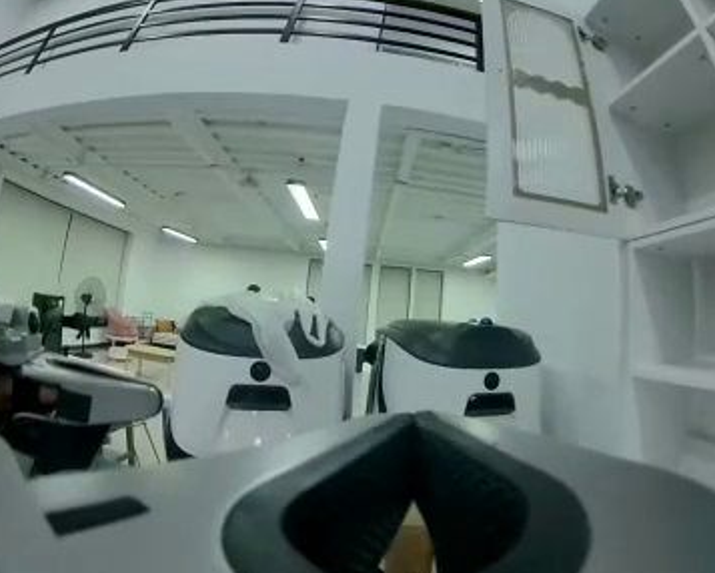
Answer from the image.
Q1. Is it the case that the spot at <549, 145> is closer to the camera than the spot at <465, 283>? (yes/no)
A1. Yes.

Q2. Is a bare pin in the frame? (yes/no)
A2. No.

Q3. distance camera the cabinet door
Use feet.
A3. 1.5

